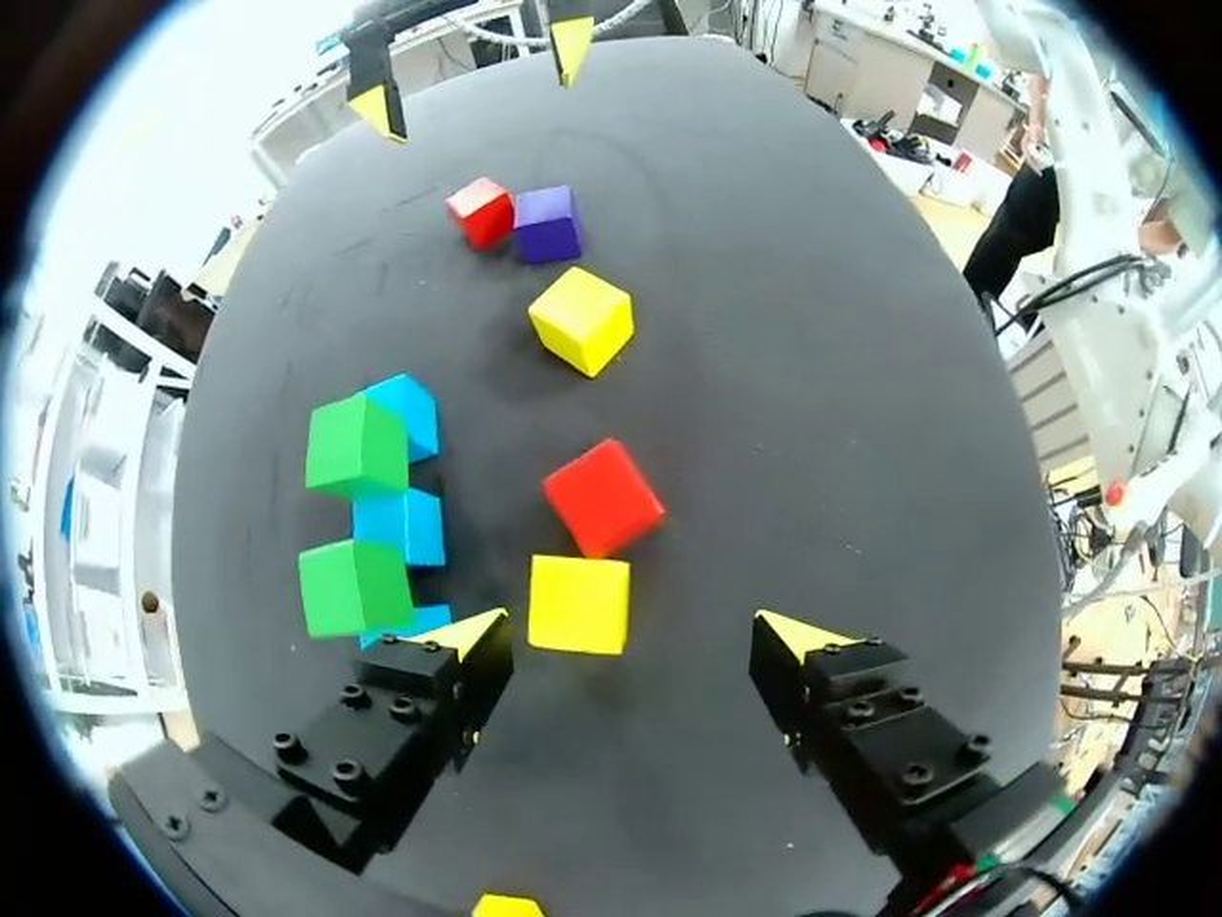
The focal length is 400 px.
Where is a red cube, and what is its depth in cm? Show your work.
Position in the image: (606, 497)
Edges: (577, 458), (631, 542)
Size in the image = √((631 − 577)² + (542 − 458)²) = 100 px
Real size ≈ 3.3 cm
Depth = focal length × real size / size in the image = 400 × 3.3 / 100 = 13.2 cm
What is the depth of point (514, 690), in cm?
14.4
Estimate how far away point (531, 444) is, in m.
0.17
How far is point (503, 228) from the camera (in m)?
0.20
